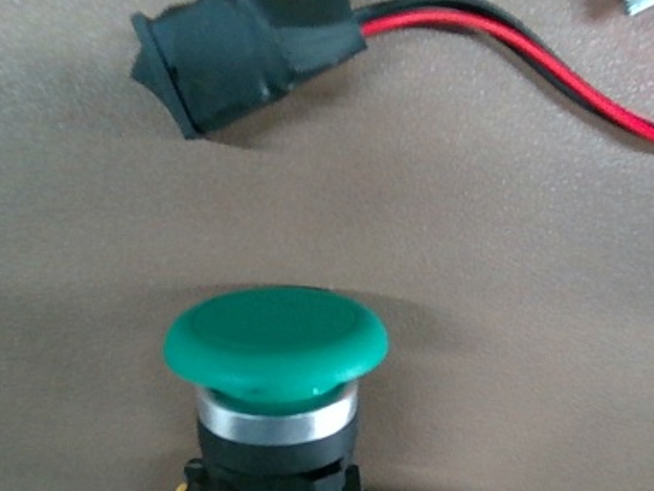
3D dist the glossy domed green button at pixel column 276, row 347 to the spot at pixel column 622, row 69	8.1cm
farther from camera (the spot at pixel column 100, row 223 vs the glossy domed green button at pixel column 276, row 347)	The spot at pixel column 100, row 223
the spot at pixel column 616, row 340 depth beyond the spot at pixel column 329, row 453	2.1cm
